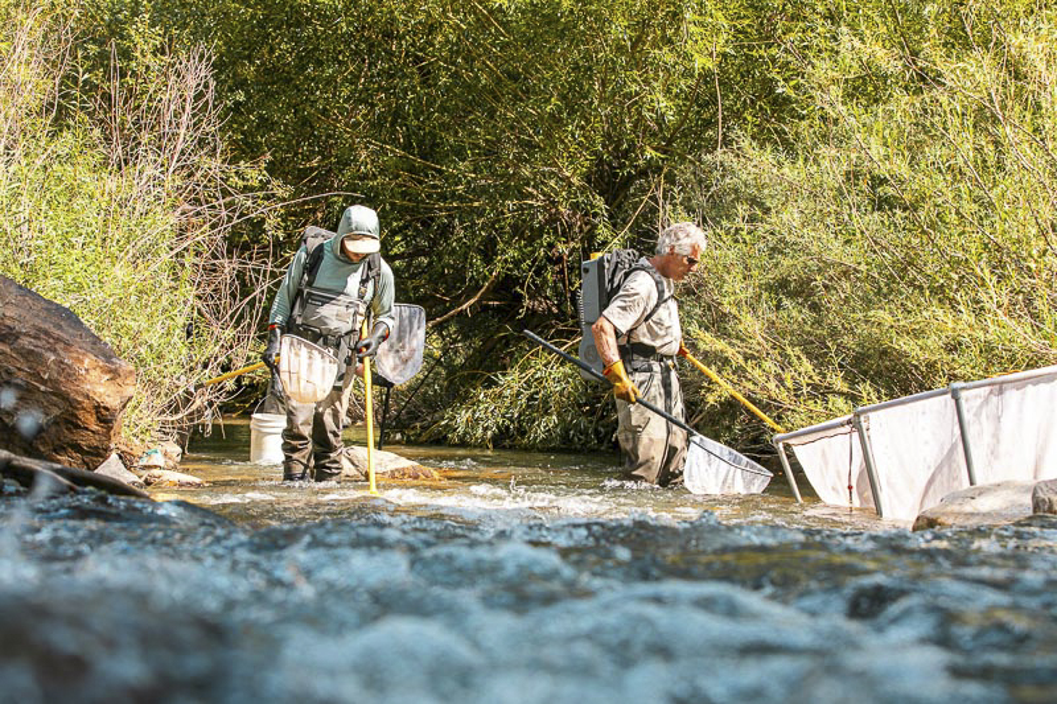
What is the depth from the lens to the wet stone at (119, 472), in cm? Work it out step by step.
Edges: (109, 455), (142, 488)
Real span across the line of sight ≈ 35.5 cm
Span in the image = √((142 − 109)² + (488 − 455)²) = 47 px
Focal length ≈ 1140 px
Distance from the camera = focal length × real span / span in the image = 1140 × 35.5 / 47 = 861.1 cm
